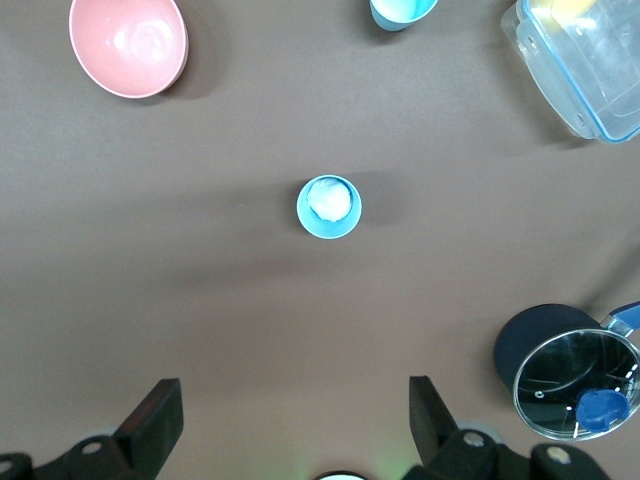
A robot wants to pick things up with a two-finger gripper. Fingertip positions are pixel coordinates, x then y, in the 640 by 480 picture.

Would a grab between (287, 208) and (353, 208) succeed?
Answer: No

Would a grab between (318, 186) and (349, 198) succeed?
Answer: No

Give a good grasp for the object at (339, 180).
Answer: [[296, 219], [361, 218]]

